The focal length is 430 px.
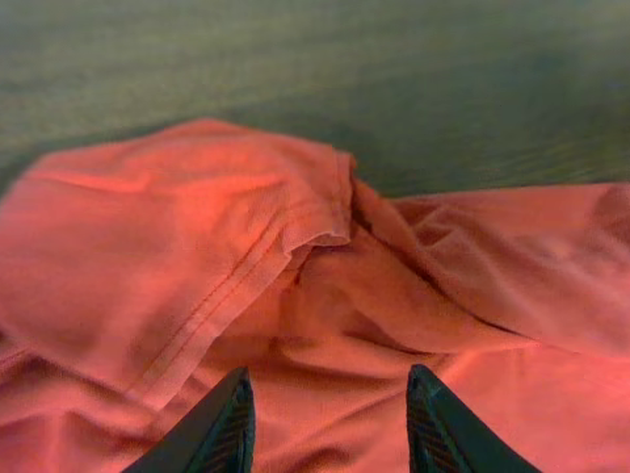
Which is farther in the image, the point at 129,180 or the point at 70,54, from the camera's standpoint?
the point at 70,54

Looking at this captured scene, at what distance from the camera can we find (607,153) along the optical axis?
9.88 inches

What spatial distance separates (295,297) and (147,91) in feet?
0.482

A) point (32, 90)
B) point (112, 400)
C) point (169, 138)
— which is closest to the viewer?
point (112, 400)

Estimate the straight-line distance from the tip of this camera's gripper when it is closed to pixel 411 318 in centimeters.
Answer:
11.2

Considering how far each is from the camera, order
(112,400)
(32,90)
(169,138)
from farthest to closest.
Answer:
(32,90), (169,138), (112,400)

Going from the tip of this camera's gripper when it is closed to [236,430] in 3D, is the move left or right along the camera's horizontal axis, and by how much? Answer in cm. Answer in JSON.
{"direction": "left", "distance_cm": 1.8}

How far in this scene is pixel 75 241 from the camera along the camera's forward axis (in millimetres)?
199

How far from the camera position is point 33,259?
0.195m

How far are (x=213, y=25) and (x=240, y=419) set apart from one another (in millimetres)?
251

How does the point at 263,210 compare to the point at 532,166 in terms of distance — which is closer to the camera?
the point at 263,210

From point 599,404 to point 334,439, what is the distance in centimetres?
13.2

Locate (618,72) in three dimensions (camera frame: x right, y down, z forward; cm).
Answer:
(20.3, -10.9, 27.4)

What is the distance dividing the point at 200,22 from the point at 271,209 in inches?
5.68

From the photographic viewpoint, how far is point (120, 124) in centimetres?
23.8

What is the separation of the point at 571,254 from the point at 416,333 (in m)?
0.098

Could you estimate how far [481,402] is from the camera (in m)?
0.198

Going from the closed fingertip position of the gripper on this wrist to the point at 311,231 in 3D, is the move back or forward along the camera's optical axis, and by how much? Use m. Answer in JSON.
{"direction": "forward", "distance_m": 0.102}

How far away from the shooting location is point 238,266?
194mm

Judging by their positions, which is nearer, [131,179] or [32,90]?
[131,179]

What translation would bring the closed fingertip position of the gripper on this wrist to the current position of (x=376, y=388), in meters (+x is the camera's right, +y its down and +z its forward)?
(0.024, 0.034, 0.094)

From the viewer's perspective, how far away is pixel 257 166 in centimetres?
20.7

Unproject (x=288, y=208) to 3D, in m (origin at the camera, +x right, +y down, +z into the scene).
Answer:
(-0.012, -0.013, 0.202)

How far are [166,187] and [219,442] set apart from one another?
0.511 ft

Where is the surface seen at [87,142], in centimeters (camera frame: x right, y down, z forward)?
(-12.2, -5.0, 23.3)

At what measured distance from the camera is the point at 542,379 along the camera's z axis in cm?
20.3

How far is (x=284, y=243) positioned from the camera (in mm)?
195
